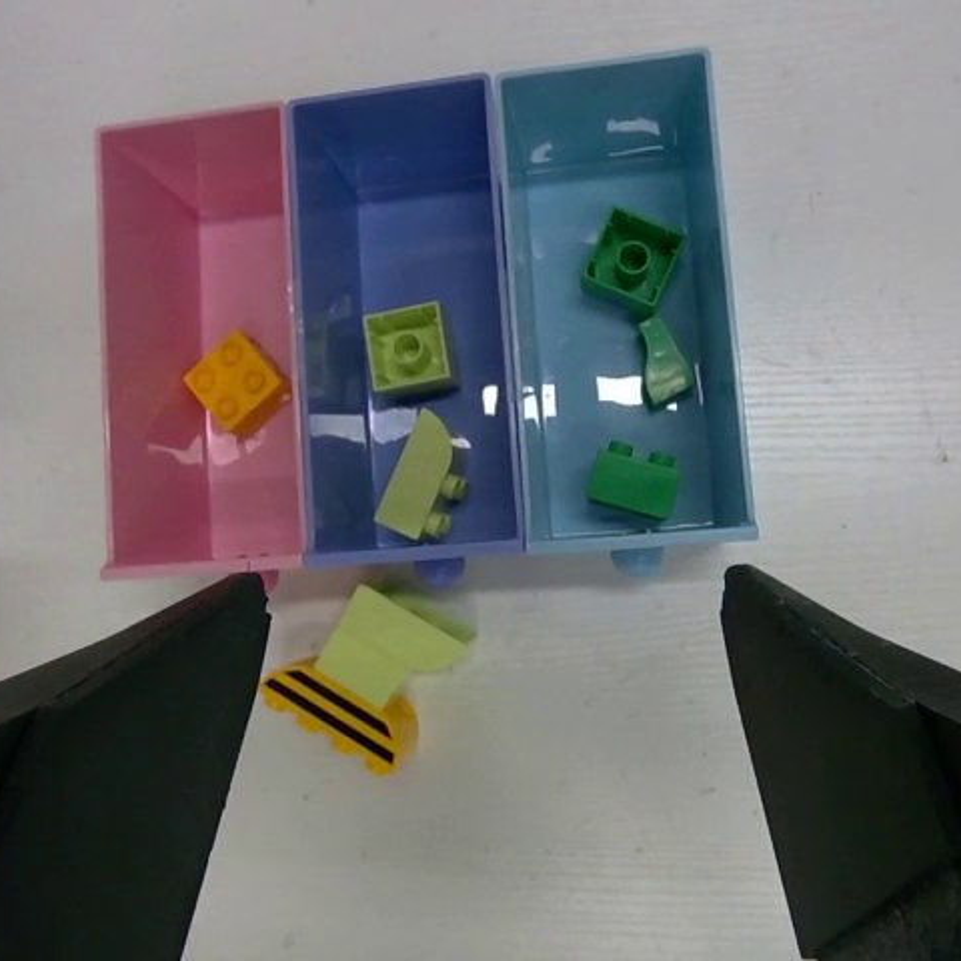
**Question:** If this image were projected onto a see-through screen, is the yellow brick at pixel (239,385) on the right or left for viewers on the projector's side?
**Answer:** Left

**Question:** To tow the yellow brick at pixel (239,385) further from the centre of the photo, which side of it should the rope be tied to, right or left?
**Answer:** Left

